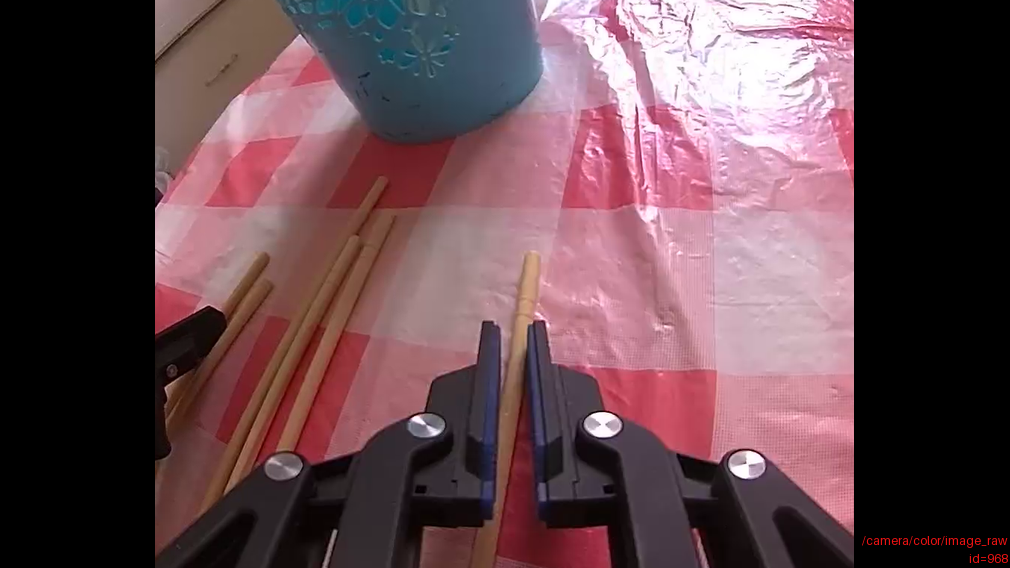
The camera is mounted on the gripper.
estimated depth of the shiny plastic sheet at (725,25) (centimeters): 19.2
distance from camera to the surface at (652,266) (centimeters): 13.7
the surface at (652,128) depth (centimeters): 16.8
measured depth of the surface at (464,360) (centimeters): 13.9
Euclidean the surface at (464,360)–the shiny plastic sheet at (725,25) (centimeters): 20.9
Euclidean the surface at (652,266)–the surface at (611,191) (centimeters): 3.5
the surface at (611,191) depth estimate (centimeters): 15.7
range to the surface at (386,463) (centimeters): 7.2
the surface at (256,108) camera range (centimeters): 28.7
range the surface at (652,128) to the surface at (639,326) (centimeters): 8.6
